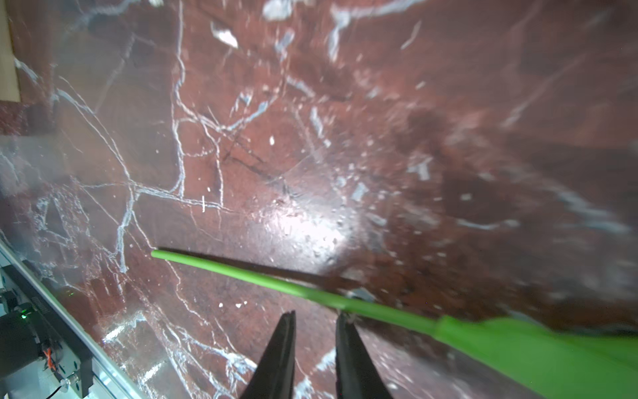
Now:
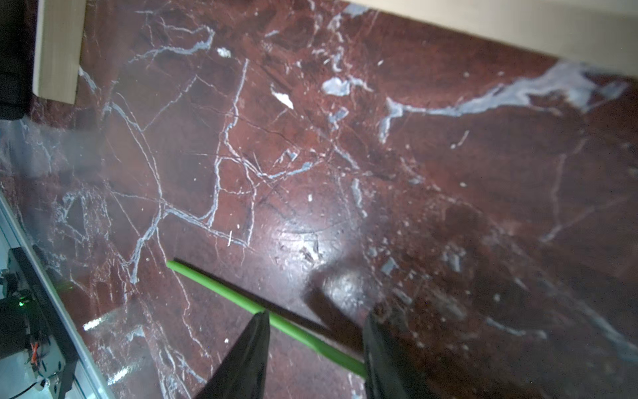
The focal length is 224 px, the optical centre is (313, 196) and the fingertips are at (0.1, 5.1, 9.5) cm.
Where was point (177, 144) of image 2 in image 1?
[132, 118]
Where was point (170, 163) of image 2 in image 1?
[130, 140]
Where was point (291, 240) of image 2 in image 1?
[262, 190]
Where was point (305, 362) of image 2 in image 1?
[295, 306]
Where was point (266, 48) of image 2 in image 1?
out of view
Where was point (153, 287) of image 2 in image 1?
[142, 271]
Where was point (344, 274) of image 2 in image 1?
[318, 211]
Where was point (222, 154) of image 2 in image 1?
[178, 117]
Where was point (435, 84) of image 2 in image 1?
out of view
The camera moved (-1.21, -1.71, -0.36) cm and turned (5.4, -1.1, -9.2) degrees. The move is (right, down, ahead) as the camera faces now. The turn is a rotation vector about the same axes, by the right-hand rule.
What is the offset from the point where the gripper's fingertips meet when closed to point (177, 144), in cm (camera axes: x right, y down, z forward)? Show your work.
Match in image 1: (132, 118)
Lens distortion: small
Without the rotation = (132, 118) rotated by (-5.4, 1.1, 9.2) degrees = (157, 116)
Disparity in y = 116 - 144 = -28 px
Pixels from centre = 116 - 196 = -80 px
Depth = (focal length * move down - pixels from centre * move ahead) / disparity = (224 * (-1.71) - (-80) * (-0.36)) / (-28) = (-383.04 - 28.8) / (-28) = -411.84 / (-28) = 14.7 cm
Right of the camera ~ -8.9 cm
Down from the camera ~ -3.2 cm
Offset = (right, down, depth) - fingertips = (-8.9, -3.2, 14.7) - (0.1, 5.1, 9.5) = (-9.0, -8.3, 5.2) cm
Would closing now pinch that exact spot? no
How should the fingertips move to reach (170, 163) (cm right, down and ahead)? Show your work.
Match in image 1: (130, 140)
Lens distortion: small
Without the rotation = (130, 140) rotated by (-5.4, 1.1, 9.2) degrees = (150, 136)
Disparity in y = 136 - 163 = -27 px
Pixels from centre = 136 - 196 = -60 px
Depth = (focal length * move down - pixels from centre * move ahead) / disparity = (224 * (-1.71) - (-60) * (-0.36)) / (-27) = (-383.04 - 21.6) / (-27) = -404.64 / (-27) = 15.0 cm
Right of the camera = (x - centre x) * depth / focal length = (170 - 313) * 15.0 / 224 = -9.6 cm
Down from the camera = (y - centre y) * depth / focal length = (163 - 196) * 15.0 / 224 = -2.2 cm
Offset = (right, down, depth) - fingertips = (-9.6, -2.2, 15.0) - (0.1, 5.1, 9.5) = (-9.7, -7.3, 5.5) cm
Would closing now pinch that exact spot? no
